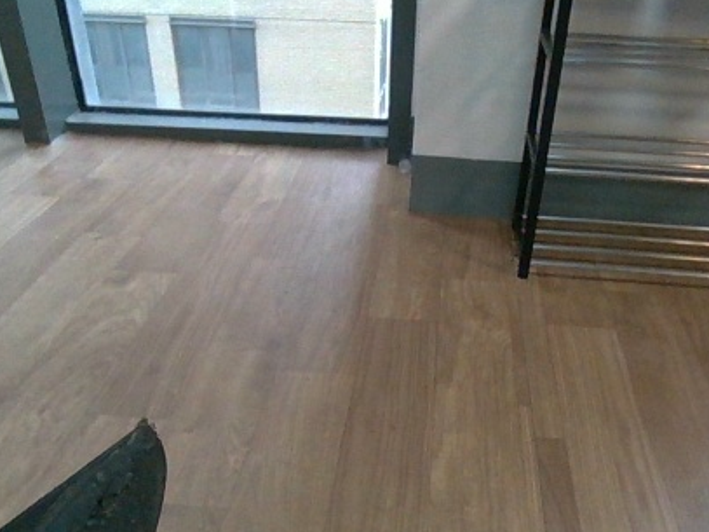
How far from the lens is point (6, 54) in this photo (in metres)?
1.67

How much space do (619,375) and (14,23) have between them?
1508 millimetres

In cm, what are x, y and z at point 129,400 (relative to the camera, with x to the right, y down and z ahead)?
(-28.6, 17.2, 88.8)

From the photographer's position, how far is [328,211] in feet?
4.66

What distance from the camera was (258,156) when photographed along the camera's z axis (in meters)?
1.71

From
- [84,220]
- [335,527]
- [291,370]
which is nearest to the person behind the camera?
[335,527]

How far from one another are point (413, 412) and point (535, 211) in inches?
16.98

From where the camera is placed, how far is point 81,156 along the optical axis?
1714mm

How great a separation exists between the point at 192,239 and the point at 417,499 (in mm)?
740

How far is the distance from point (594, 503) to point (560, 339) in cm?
31.8

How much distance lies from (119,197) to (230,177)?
0.25 m

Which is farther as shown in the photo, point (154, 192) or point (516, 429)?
point (154, 192)

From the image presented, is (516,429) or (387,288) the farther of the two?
(387,288)

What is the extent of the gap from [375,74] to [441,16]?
57.0 cm

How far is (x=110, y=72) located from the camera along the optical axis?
1.80 metres

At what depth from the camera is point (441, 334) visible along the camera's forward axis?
3.349ft

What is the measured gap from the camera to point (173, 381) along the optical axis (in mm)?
925

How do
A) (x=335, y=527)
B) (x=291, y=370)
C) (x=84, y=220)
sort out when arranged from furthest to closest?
(x=84, y=220) > (x=291, y=370) > (x=335, y=527)

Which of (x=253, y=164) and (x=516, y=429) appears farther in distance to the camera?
(x=253, y=164)

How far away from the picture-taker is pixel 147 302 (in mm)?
1105

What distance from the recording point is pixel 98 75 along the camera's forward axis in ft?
5.92

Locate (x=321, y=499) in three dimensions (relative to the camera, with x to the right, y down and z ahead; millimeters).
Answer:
(-36, 253, 743)

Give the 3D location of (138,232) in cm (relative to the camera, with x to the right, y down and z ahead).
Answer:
(-40.6, -6.1, 133.0)
